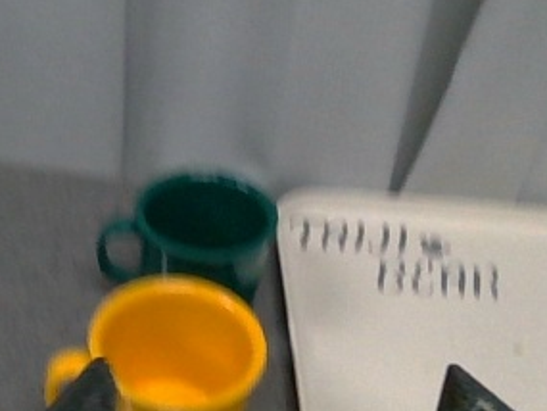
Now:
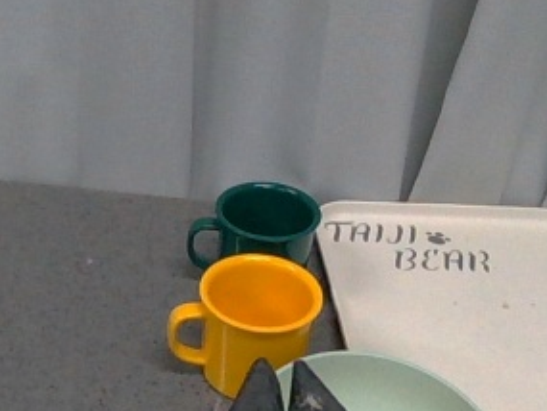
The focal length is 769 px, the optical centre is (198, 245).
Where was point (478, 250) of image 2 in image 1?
[486, 266]
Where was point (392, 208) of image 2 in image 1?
[378, 205]
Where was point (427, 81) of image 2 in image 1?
[432, 43]
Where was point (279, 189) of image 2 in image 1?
[224, 184]
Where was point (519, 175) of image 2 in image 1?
[542, 170]
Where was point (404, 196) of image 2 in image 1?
[393, 191]
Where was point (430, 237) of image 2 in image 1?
[425, 244]
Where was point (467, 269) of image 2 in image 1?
[470, 293]
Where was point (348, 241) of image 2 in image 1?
[318, 245]
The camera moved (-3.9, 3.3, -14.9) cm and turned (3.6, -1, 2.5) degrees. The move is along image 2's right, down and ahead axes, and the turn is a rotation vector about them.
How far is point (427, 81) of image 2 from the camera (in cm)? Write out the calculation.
Match in image 1: (432, 43)
Lens distortion: small
Without the rotation = (432, 43) rotated by (-3.6, 1, -2.5) degrees = (435, 83)
Disparity in x = 435 − 427 = 8 px, too small to triangulate
Depth ≈ 62.0 cm
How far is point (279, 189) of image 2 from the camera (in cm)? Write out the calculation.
Match in image 1: (224, 184)
Lens distortion: small
Without the rotation = (224, 184) rotated by (-3.6, 1, -2.5) degrees = (236, 231)
Disparity in x = 236 − 279 = -43 px
Pixels from centre = 236 − 198 = 38 px
Depth = (focal length × move right − pixels from centre × move ahead) ÷ disparity = (769 × (-3.9) − 38 × (-14.9)) ÷ (-43) = (-2999.1 − (-566.2)) ÷ (-43) = -2432.9 ÷ (-43) = 56.6 cm
